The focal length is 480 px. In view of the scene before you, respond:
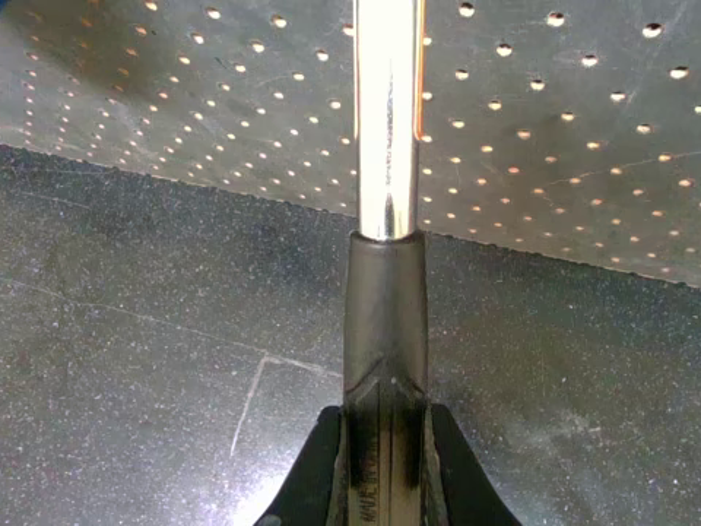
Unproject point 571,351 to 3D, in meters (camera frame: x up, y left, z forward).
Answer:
(-0.047, -0.119, 0.248)

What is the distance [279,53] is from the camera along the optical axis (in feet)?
0.606

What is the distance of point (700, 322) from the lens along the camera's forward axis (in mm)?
239

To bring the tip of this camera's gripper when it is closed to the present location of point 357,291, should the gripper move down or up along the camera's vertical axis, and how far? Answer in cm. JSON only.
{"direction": "up", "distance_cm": 2.7}

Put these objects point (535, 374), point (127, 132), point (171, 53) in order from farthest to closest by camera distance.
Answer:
1. point (127, 132)
2. point (535, 374)
3. point (171, 53)

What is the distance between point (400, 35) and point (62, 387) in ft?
1.029

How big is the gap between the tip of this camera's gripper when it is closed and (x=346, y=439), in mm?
16

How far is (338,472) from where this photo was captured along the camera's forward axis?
73mm

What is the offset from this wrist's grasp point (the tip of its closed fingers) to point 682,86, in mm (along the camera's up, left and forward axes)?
(85, -94, 40)

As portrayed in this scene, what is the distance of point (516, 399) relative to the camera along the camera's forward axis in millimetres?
247

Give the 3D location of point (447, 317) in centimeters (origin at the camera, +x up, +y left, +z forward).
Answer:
(-3.1, -5.5, 26.7)

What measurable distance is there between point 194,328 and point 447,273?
155 millimetres

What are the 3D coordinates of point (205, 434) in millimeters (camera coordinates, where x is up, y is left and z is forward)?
(-97, 81, 275)

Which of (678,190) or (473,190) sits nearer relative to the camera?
(678,190)

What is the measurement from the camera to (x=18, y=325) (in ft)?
1.050

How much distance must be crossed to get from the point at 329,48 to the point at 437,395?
0.179 meters

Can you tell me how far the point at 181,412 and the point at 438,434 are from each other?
0.770 feet

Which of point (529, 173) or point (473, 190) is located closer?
point (529, 173)

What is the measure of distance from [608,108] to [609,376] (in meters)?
0.148

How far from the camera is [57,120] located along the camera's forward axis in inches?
11.81

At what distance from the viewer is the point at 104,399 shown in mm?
293

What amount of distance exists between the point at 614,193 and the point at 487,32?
96 millimetres

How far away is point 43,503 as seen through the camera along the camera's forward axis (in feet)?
0.924

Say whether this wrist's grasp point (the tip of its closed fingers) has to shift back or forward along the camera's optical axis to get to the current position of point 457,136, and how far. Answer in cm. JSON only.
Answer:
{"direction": "forward", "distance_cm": 9.6}

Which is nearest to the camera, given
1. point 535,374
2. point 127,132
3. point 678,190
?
point 678,190

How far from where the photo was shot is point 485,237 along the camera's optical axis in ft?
0.877

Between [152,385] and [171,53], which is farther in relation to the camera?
[152,385]
